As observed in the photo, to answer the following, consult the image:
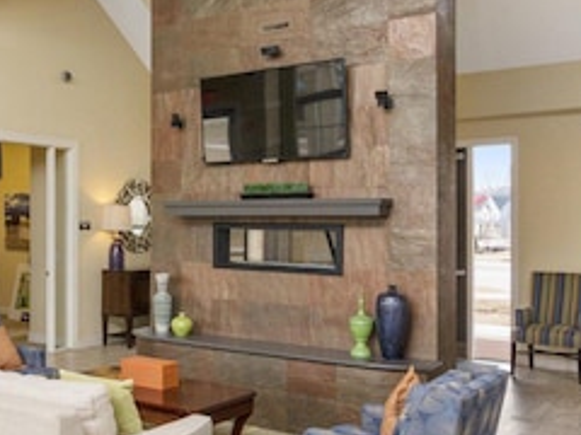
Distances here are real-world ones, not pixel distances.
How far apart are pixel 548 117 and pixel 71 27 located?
16.6 feet

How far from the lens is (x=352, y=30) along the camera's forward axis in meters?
5.70

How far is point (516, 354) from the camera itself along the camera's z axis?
8715 mm

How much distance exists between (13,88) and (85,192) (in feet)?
5.00

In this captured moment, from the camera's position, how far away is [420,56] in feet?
17.9

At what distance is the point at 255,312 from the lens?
6.09 metres

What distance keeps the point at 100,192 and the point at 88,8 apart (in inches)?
82.6

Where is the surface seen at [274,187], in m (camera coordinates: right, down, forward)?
(-0.15, -0.23, 5.90)

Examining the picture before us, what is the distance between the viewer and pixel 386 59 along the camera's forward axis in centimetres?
557

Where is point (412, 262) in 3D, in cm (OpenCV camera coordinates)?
(76, 30, 547)

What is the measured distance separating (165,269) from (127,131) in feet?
10.4

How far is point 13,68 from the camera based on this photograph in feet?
24.8

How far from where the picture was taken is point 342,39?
18.8 feet

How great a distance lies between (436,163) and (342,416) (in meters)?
1.79

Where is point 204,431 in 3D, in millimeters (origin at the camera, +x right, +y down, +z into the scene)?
(-385, 932, 3383)

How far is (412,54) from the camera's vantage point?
5.47m

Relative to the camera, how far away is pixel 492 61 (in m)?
8.62

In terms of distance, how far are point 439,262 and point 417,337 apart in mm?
516
